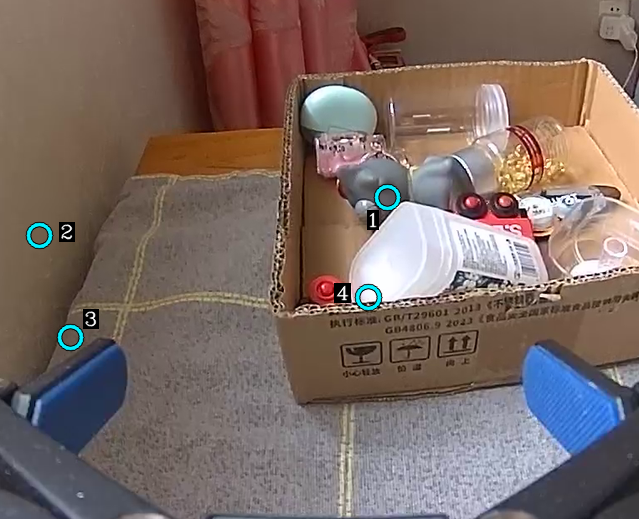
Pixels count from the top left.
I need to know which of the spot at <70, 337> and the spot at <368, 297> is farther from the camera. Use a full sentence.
When the spot at <70, 337> and the spot at <368, 297> are compared by camera distance, the farther is the spot at <70, 337>.

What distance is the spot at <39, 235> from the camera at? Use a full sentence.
The spot at <39, 235> appears at a camera distance of 0.396 m.

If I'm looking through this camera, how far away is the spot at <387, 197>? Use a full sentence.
Measured from the camera, the spot at <387, 197> is 0.390 m away.

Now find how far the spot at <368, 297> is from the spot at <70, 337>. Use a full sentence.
The distance from the spot at <70, 337> to the spot at <368, 297> is 0.204 m.

